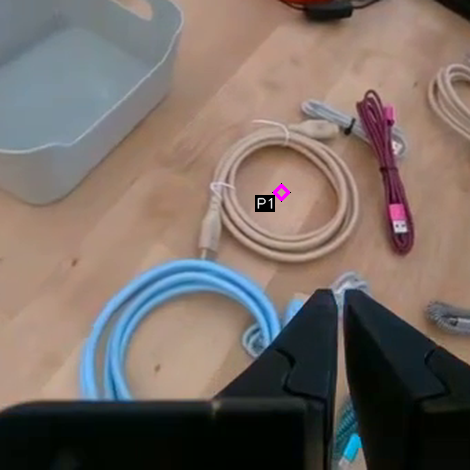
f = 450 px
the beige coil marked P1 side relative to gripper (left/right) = left
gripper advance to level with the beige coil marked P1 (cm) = 30.8
